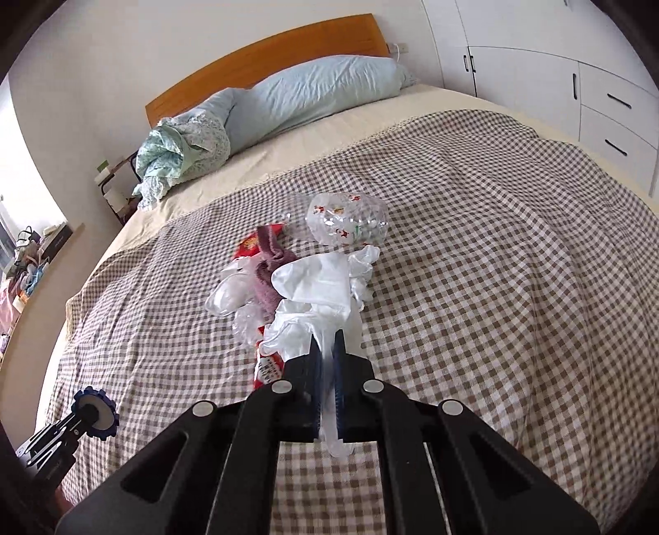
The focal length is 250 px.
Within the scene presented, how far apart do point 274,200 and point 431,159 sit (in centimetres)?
32.4

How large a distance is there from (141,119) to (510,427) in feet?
7.496

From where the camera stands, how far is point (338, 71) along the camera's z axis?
2.685ft

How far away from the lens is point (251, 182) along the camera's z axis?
61.5 cm

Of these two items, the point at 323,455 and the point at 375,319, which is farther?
the point at 375,319

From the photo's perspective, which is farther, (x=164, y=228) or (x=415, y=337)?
(x=164, y=228)

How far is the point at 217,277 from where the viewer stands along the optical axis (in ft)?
1.243

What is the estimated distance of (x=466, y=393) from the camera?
16.2cm

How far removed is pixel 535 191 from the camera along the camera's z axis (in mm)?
280

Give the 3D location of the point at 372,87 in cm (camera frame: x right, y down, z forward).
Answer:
(19.0, -78.8, 85.4)

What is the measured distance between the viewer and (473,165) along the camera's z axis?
14.67 inches

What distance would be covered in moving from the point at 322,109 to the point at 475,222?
2.972 feet

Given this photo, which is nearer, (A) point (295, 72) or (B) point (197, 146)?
(B) point (197, 146)

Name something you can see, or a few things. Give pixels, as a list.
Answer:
- white plastic glove (321, 296)
- printed clear bag (348, 220)

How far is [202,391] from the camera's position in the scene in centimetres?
23.4

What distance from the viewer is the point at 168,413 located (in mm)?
208

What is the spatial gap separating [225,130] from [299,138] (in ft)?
1.269

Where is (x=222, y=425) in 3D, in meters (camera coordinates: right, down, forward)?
(-0.032, 0.046, 0.062)
